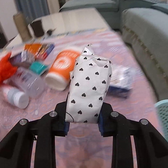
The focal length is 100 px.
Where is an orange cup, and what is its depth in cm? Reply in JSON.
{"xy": [63, 68], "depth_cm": 22.1}
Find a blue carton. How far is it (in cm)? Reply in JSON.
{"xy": [121, 82], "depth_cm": 18.5}
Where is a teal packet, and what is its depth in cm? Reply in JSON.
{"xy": [38, 66], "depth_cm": 27.2}
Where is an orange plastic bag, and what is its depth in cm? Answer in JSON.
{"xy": [1, 73], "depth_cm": 18.5}
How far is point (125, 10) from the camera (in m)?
0.806
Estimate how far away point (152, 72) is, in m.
0.576
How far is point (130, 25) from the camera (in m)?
0.802
